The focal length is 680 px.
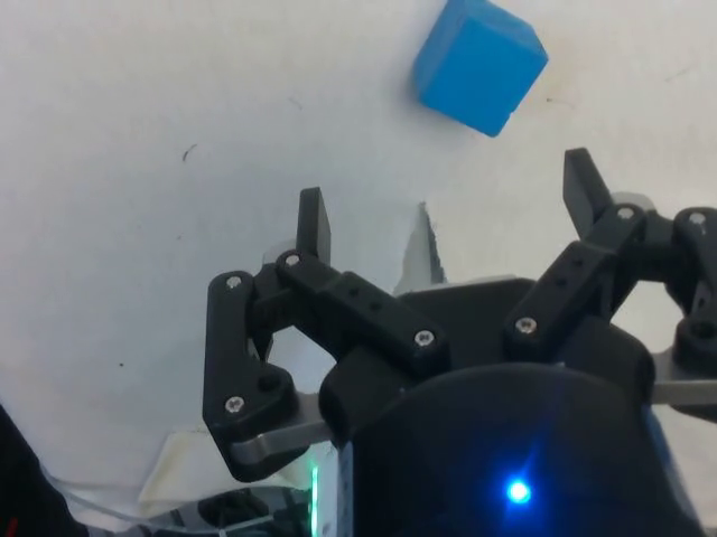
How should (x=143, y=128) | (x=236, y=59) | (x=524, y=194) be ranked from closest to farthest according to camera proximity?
(x=236, y=59), (x=143, y=128), (x=524, y=194)

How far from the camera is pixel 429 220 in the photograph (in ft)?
1.514

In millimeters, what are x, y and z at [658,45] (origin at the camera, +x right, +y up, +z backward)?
(169, 134, -390)

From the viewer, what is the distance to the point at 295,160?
0.437 metres

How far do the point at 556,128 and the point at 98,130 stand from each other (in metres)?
0.284

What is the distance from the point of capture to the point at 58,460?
641 mm

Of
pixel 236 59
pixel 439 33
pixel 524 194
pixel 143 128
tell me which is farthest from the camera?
pixel 524 194

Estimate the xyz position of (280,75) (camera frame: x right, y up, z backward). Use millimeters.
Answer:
(-47, 121, -402)

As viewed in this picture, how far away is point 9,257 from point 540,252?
1.239 feet

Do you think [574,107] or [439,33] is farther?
[574,107]

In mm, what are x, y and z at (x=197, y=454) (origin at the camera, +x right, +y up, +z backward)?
(-148, -158, -621)

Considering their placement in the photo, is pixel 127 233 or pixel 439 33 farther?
pixel 127 233

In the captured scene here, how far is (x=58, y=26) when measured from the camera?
0.386 meters

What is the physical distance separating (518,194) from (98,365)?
1.179 ft

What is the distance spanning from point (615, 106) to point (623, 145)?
0.029 meters

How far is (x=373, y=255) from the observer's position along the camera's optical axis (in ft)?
1.592

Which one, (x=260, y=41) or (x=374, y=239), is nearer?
(x=260, y=41)

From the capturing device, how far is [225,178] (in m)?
0.446

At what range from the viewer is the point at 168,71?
15.82 inches

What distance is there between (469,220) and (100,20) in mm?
257

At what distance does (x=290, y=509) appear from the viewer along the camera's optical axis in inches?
26.94

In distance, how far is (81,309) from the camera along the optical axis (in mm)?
521

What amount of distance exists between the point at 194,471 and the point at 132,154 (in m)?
0.324
